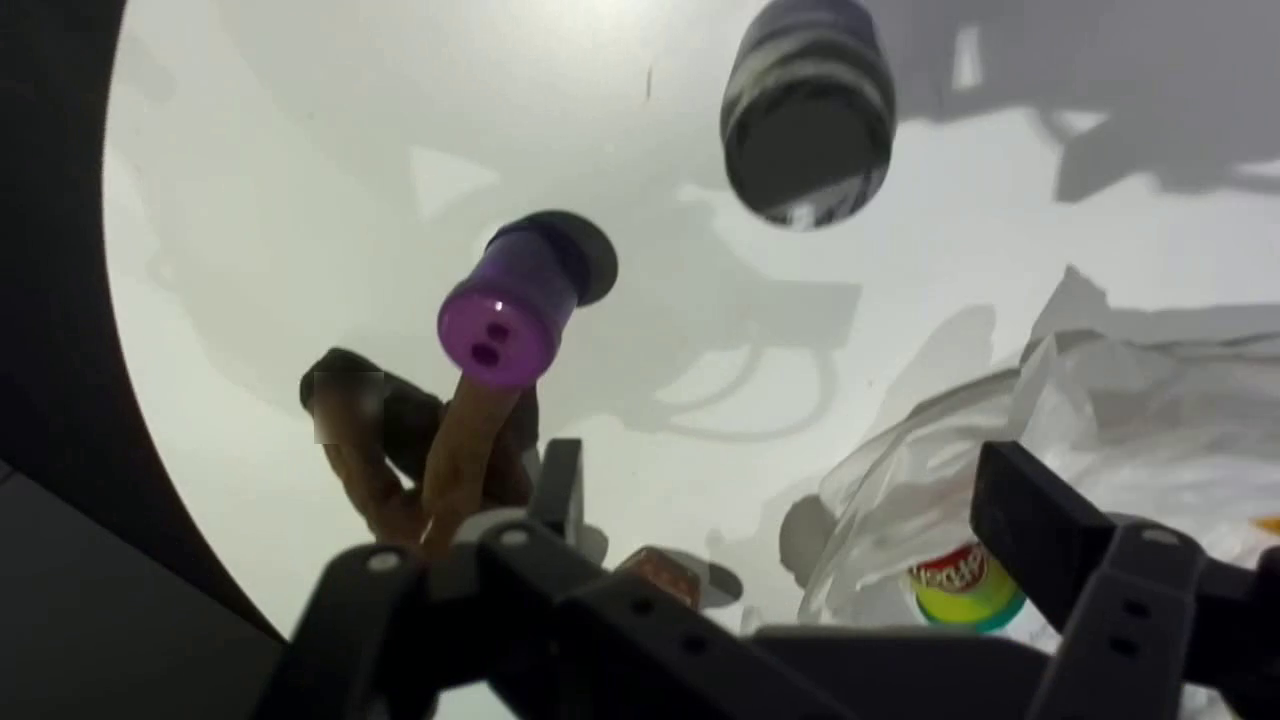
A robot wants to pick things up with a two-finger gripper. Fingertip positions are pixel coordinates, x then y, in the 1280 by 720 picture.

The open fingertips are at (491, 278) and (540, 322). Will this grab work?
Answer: No

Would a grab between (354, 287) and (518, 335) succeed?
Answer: No

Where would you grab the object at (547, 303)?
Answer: [[440, 256], [591, 342]]

